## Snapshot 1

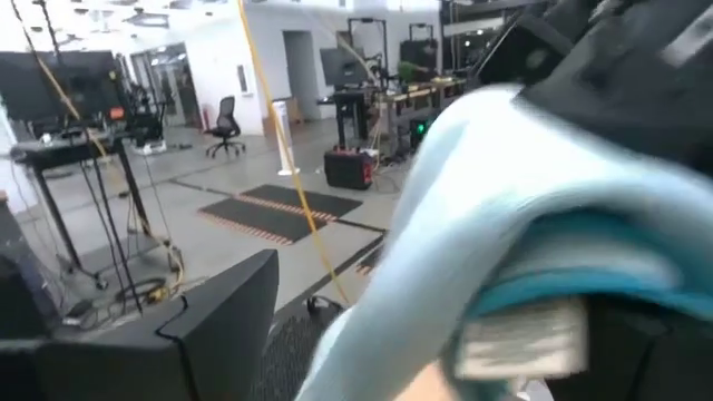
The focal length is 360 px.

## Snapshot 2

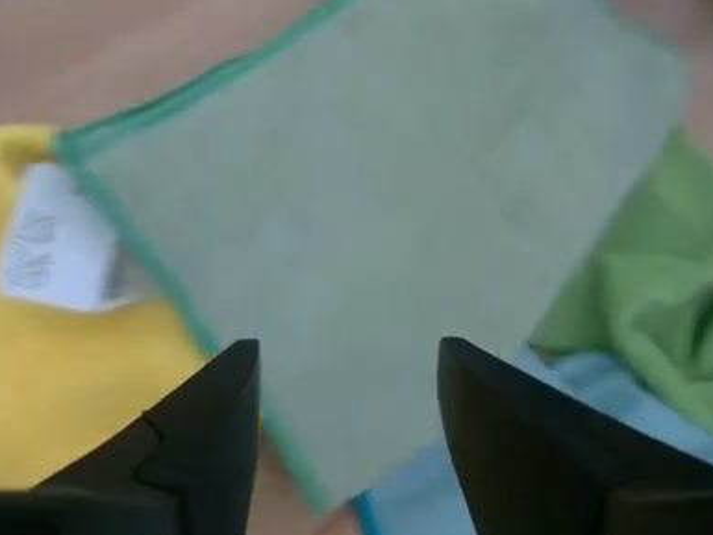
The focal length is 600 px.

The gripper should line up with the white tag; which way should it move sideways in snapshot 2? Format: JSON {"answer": "left"}
